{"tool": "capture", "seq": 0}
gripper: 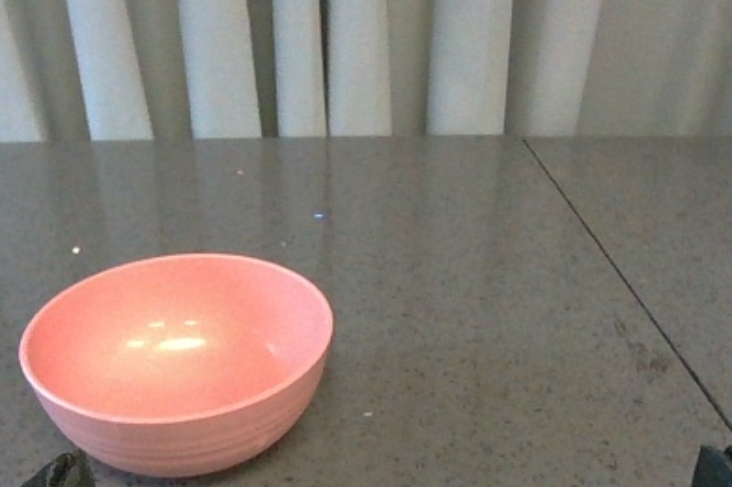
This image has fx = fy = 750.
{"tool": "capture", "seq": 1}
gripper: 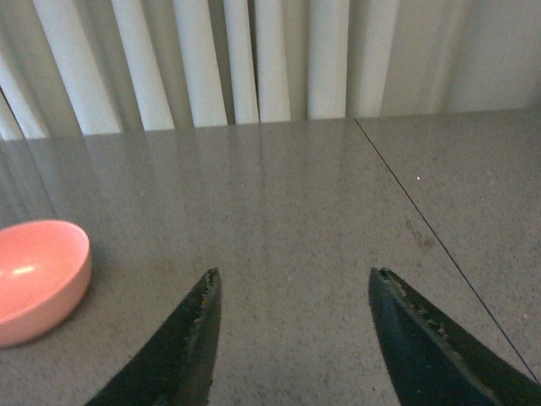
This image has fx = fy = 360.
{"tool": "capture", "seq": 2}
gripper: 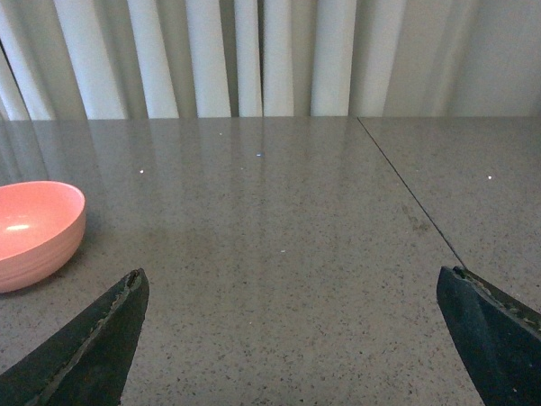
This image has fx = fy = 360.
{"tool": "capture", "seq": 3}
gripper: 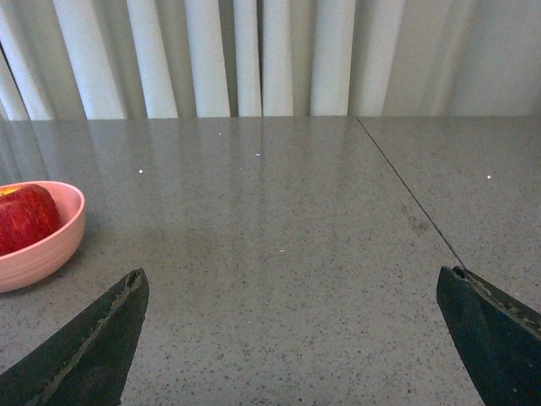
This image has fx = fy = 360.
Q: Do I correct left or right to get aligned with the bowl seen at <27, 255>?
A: Left.
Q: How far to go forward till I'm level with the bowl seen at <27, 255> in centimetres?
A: 14.3 cm.
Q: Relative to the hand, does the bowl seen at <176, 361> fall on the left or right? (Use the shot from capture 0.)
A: Left.
